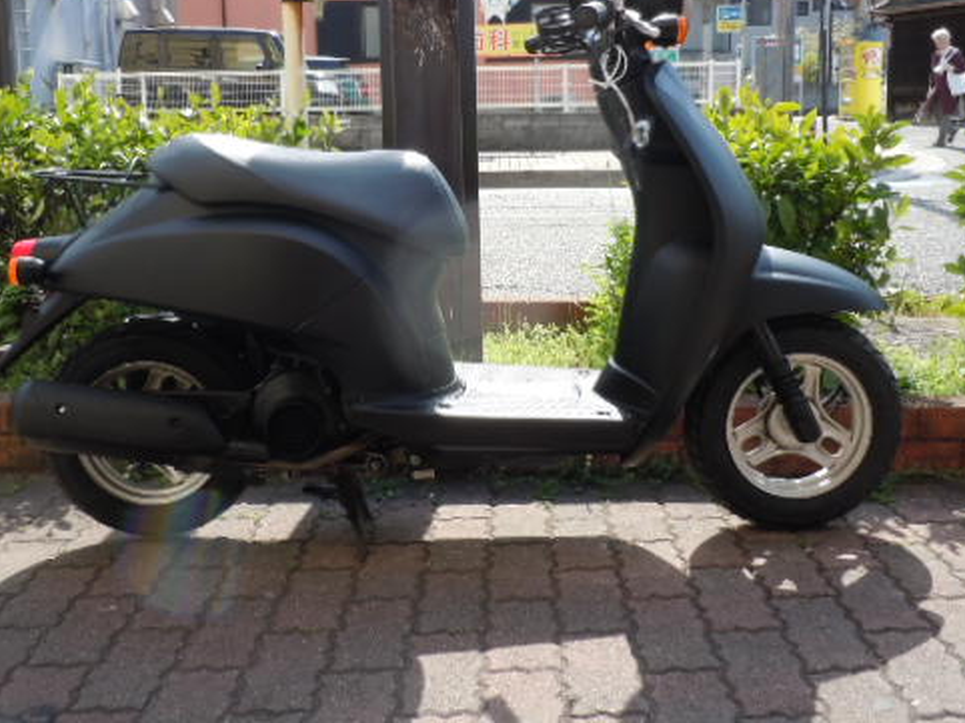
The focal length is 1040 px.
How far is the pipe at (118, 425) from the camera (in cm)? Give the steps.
Endpoints: (11, 410), (225, 440)
True size ≈ 37.6 cm
Size in pixels = √((225 - 11)² + (440 - 410)²) = 216 px
Distance from the camera = focal length × true size / size in pixels = 1040 × 37.6 / 216 = 181.0 cm
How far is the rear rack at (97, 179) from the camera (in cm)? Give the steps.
Endpoints: (34, 176), (148, 177)
True size ≈ 20.7 cm
Size in pixels = √((148 - 34)² + (177 - 176)²) = 114 px
Distance from the camera = focal length × true size / size in pixels = 1040 × 20.7 / 114 = 188.8 cm
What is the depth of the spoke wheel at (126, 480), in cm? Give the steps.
Endpoints: (148, 331), (148, 537)
True size ≈ 38.6 cm
Size in pixels = 537 - 331 = 206 px
Distance from the camera = focal length × true size / size in pixels = 1040 × 38.6 / 206 = 194.9 cm
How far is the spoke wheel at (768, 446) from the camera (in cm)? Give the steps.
Endpoints: (684, 426), (902, 426)
True size ≈ 39.6 cm
Size in pixels = 902 - 684 = 218 px
Distance from the camera = focal length × true size / size in pixels = 1040 × 39.6 / 218 = 188.9 cm
